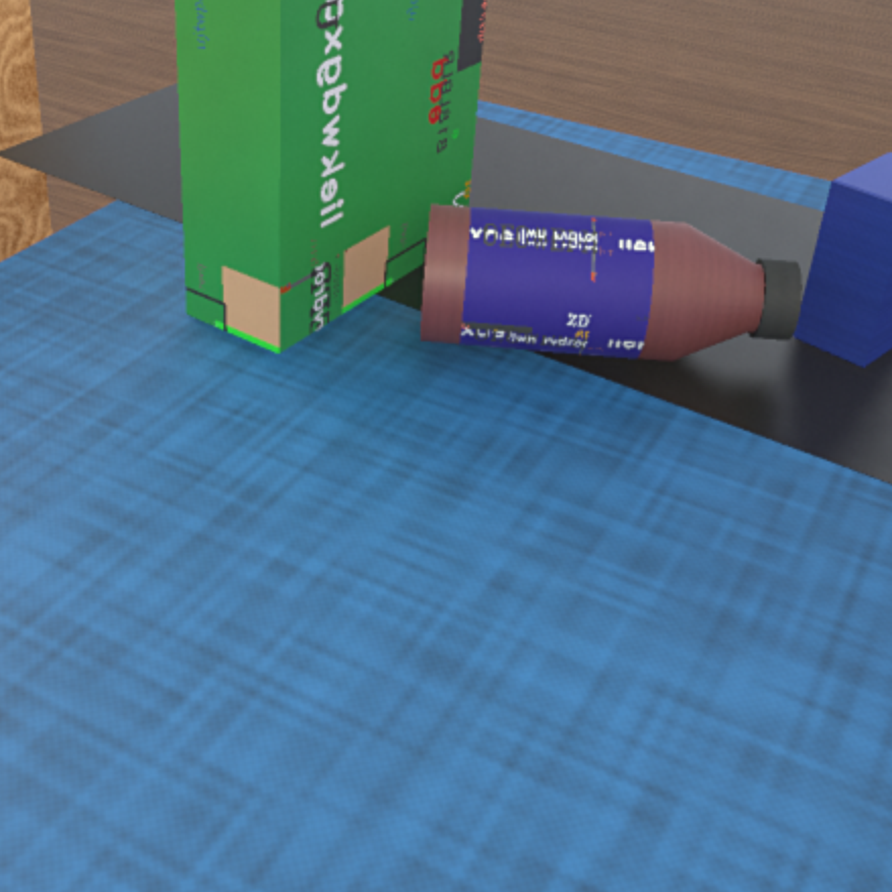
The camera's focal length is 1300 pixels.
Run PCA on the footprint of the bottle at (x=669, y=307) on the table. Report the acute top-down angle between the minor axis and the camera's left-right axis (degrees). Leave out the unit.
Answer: 89
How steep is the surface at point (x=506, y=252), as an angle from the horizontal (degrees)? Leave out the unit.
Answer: 41
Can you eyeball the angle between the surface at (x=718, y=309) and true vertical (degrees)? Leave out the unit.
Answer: 11
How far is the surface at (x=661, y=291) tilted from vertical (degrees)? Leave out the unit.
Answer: 27
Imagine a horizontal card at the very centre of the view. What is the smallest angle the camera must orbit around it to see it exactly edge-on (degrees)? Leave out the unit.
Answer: 35
